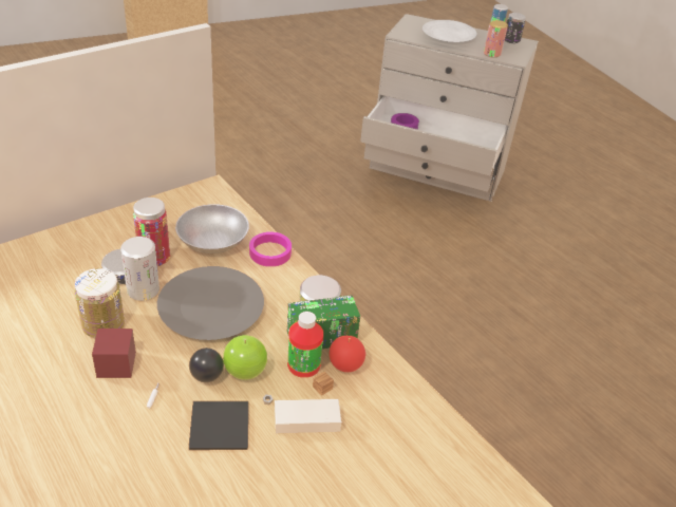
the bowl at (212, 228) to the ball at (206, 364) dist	1.5 feet
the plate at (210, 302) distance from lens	4.9 feet
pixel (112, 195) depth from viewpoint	5.7 feet
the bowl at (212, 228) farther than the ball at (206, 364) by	1.3 feet
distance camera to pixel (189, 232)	5.4 feet
